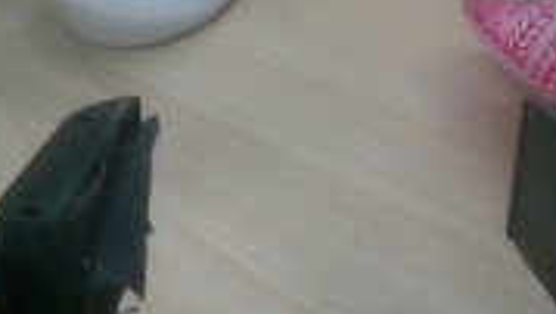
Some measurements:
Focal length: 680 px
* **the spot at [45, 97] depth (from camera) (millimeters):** 238
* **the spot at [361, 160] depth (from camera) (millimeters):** 190
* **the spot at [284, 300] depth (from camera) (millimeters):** 170
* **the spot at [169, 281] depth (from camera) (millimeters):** 181
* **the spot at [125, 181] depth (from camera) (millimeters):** 87
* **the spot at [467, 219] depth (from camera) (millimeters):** 172
